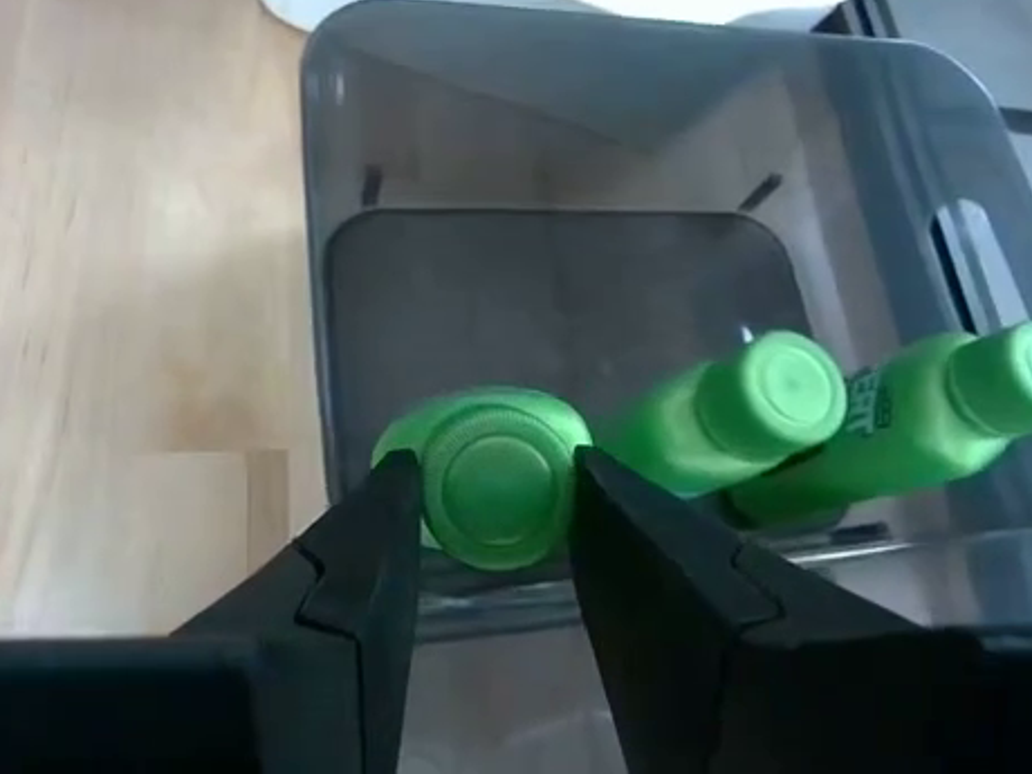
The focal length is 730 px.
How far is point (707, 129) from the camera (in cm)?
24.7
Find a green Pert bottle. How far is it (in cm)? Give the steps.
Position in the image: (972, 391)
Opposite edges: (876, 369), (938, 483)
Span in pixels = sqrt((938 - 876)^2 + (483 - 369)^2) = 130 px
Actual span ≈ 3.0 cm
Distance from the camera = focal length * actual span / span in pixels = 730 * 3.0 / 130 = 16.8 cm
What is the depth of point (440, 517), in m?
0.104
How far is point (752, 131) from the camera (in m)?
0.247
